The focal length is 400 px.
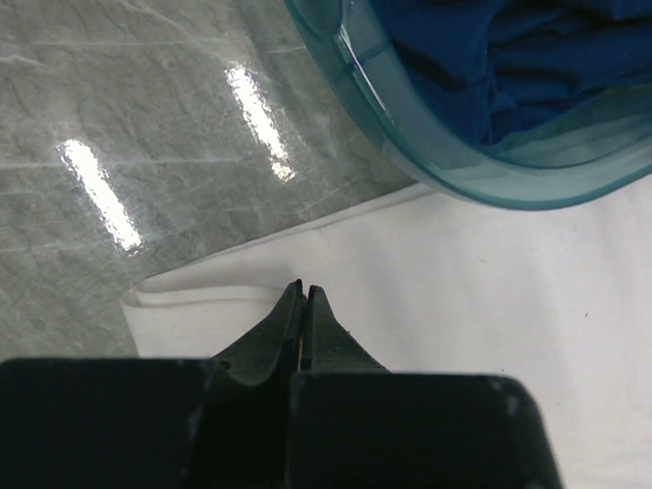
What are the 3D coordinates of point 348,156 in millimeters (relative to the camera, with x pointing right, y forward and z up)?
(12, 204, 46)

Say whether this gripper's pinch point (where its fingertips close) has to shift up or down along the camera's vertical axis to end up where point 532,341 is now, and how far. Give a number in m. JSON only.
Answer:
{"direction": "down", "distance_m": 0.042}

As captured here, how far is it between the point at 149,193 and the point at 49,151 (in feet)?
0.15

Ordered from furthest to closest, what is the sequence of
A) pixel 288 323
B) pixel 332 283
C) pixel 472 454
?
pixel 332 283 > pixel 288 323 > pixel 472 454

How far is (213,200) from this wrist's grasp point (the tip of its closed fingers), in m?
0.08

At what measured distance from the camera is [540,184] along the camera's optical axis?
0.444ft

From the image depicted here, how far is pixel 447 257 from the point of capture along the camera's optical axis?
0.23 metres

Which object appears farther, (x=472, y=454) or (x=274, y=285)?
(x=274, y=285)

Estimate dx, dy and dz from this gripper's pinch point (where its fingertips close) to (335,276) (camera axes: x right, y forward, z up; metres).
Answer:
(0.012, 0.066, 0.002)

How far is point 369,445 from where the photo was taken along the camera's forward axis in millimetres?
30

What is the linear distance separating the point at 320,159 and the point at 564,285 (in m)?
0.17

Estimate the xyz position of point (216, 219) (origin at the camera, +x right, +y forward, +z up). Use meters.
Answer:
(-0.053, 0.196, 0.014)

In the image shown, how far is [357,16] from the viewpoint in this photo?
0.11 metres

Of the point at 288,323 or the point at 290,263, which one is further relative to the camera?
the point at 290,263

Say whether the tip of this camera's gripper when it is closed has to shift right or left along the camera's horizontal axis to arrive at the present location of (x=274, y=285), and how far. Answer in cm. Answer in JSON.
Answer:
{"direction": "left", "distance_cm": 2.0}

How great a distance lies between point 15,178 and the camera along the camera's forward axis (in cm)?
17.5

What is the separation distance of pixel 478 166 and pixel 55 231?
0.602 feet

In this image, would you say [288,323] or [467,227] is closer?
[288,323]

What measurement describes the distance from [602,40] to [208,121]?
0.570 ft

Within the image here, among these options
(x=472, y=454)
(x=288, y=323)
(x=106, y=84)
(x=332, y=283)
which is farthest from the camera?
(x=332, y=283)

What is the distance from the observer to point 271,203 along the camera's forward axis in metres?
0.20

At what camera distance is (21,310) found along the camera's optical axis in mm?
186

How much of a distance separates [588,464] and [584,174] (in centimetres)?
25.1

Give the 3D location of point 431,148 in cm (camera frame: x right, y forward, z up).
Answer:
(3.3, 12.4, 3.1)

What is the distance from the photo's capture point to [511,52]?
0.17 meters

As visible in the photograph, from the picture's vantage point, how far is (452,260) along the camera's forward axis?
0.23m

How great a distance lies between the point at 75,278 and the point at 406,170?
16.1 cm
